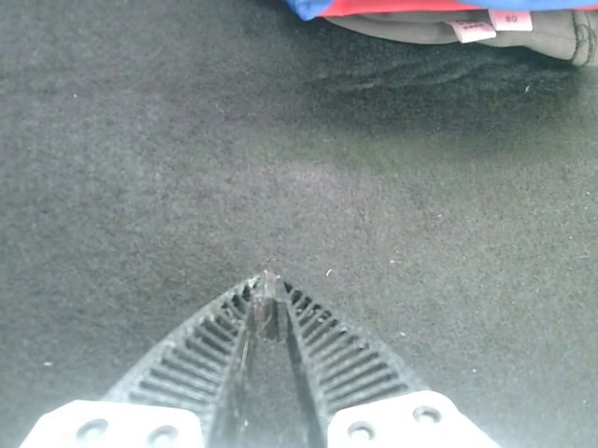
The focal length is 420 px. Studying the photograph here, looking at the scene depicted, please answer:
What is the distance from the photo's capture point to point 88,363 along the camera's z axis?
133mm

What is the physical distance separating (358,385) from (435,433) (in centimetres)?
1.8

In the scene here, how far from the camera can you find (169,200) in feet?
0.496

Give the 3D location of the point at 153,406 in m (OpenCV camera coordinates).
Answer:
(-0.026, 0.036, 0.080)

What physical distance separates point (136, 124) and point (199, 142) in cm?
2.3

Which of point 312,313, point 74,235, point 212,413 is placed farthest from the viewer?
point 74,235

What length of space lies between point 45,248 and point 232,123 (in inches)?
3.06

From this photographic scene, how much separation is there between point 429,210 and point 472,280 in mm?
31

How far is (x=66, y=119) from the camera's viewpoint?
0.505 feet

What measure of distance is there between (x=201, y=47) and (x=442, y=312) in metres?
0.138

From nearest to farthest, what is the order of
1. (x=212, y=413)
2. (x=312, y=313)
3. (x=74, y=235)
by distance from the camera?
(x=212, y=413) < (x=312, y=313) < (x=74, y=235)

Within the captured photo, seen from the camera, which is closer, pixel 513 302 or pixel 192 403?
pixel 192 403

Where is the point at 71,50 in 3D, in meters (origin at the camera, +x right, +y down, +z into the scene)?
(-0.085, -0.063, 0.162)

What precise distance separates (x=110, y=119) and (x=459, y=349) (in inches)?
5.97

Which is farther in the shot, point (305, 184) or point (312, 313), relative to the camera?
point (305, 184)

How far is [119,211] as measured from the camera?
0.147m

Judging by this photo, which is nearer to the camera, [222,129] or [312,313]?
[312,313]

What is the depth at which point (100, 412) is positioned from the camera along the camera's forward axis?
0.244 feet

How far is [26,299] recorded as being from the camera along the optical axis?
5.34 inches

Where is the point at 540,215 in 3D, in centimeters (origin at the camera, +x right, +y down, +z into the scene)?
(9.9, -0.1, 17.2)

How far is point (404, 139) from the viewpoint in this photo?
0.173 metres

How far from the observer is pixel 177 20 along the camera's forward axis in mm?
172

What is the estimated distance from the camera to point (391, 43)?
0.607 ft
